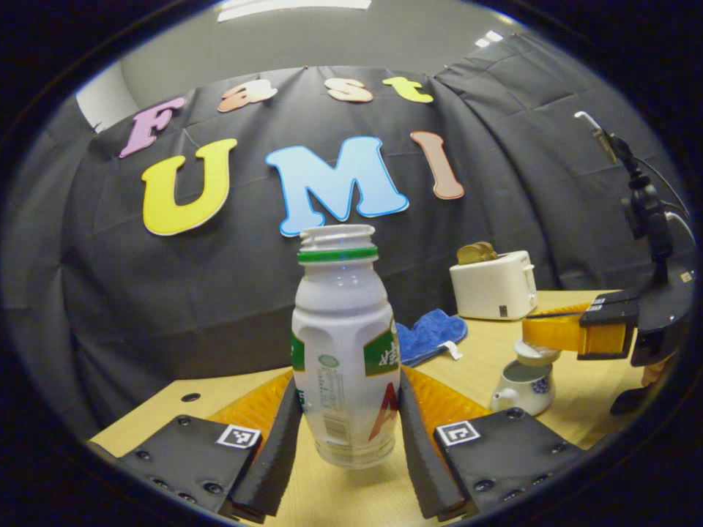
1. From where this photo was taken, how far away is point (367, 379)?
Roughly 9.3 centimetres
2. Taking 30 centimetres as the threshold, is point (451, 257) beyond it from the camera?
Yep
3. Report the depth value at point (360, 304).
Roughly 9.4 centimetres
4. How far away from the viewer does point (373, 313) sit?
Roughly 9.6 centimetres
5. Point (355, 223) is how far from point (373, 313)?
Roughly 52.1 centimetres
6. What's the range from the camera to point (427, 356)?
Roughly 38.4 centimetres
